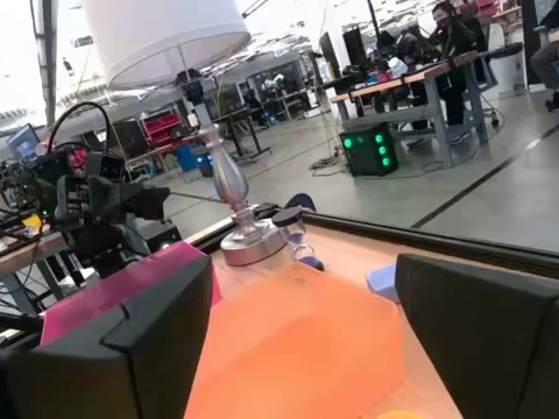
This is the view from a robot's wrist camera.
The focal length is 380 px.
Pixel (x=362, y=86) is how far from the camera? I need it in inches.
138
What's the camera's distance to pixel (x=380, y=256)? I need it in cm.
55
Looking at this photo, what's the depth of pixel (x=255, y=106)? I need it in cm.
539
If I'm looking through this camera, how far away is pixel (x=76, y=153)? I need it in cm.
62
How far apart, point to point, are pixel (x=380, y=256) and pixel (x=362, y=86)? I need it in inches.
128
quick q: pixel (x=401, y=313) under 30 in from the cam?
yes
